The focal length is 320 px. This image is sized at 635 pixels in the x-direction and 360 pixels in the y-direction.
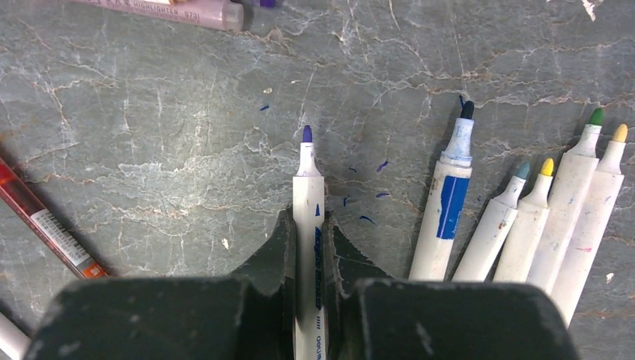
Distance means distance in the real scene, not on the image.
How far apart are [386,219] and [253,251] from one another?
6.6 centimetres

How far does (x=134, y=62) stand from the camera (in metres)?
0.137

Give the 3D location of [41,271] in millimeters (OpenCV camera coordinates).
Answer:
(-138, 46, 161)

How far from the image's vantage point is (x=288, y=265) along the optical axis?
88 millimetres

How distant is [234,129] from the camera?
14.4cm

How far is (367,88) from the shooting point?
0.139 m

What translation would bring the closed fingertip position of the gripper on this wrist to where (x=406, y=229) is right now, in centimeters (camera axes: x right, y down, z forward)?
(4.5, 0.6, 0.4)

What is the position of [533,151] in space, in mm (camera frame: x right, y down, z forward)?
(98, -14, 145)

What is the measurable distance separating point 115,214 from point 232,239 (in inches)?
2.24

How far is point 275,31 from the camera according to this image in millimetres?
134

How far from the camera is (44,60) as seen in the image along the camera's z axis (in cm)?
13.8

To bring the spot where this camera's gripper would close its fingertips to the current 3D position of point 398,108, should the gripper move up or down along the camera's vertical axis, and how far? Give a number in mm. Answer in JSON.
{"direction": "up", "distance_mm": 48}

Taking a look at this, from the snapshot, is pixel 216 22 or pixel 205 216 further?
pixel 205 216

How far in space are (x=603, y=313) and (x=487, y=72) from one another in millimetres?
138

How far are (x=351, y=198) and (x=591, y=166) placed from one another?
0.338ft

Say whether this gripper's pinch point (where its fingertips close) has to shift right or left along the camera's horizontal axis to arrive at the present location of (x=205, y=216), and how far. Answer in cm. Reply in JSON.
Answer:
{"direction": "left", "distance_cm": 5.1}

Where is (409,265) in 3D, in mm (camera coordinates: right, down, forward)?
(45, 41, 157)

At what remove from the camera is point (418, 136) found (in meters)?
0.144

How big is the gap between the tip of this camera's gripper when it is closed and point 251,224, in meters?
0.030

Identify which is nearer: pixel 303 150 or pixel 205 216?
pixel 303 150

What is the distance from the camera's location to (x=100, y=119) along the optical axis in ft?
0.470

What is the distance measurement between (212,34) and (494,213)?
146 millimetres

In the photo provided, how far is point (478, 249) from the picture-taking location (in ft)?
0.493

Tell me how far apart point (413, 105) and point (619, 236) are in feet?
0.393

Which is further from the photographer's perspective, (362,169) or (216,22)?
(362,169)
